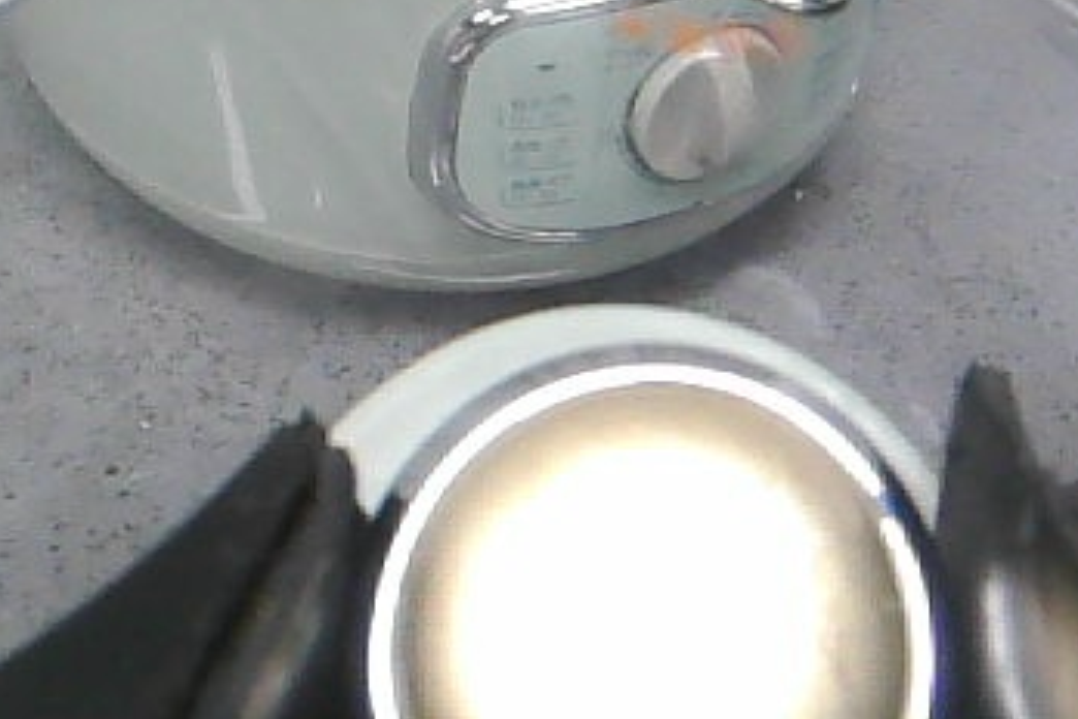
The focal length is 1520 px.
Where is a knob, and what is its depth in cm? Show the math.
Location: (710, 97)
Edges: (635, 152), (779, 56)
Apparent size = √((779 − 635)² + (152 − 56)²) = 173 px
Physical size ≈ 3.9 cm
Depth = focal length × physical size / apparent size = 1520 × 3.9 / 173 = 34.3 cm
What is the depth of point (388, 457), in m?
0.115
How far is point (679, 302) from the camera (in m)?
0.412
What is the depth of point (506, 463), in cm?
10.9
